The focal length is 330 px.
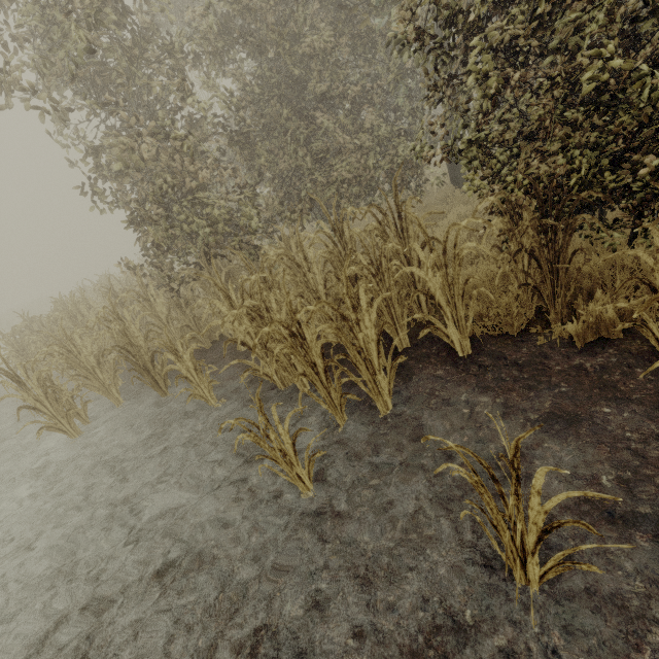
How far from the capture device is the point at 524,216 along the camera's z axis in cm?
332

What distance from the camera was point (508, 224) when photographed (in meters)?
3.38

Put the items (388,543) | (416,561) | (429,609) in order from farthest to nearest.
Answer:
(388,543)
(416,561)
(429,609)

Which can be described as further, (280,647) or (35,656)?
(35,656)

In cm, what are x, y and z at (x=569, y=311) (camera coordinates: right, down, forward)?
(259, -19, 355)

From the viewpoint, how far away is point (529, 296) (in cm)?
344

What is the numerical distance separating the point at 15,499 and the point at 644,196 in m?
8.36

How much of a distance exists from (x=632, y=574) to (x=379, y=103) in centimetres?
850

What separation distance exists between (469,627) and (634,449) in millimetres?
1617

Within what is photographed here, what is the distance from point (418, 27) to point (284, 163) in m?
5.15

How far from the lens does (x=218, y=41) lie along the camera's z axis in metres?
6.45

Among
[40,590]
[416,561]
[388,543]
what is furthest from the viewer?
[40,590]

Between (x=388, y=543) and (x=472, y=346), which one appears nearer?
(x=388, y=543)

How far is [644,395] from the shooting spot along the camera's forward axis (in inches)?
101

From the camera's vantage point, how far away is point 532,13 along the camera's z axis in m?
2.27

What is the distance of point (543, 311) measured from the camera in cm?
389

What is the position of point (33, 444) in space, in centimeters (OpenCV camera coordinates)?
(-568, 220, 632)

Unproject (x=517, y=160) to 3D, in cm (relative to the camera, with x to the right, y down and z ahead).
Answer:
(189, -170, 331)

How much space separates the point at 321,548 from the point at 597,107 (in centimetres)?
412

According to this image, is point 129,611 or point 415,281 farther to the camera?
point 415,281

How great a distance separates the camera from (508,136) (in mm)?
3238

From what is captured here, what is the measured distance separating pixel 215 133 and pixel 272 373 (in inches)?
244

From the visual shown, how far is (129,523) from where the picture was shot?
3.53 m
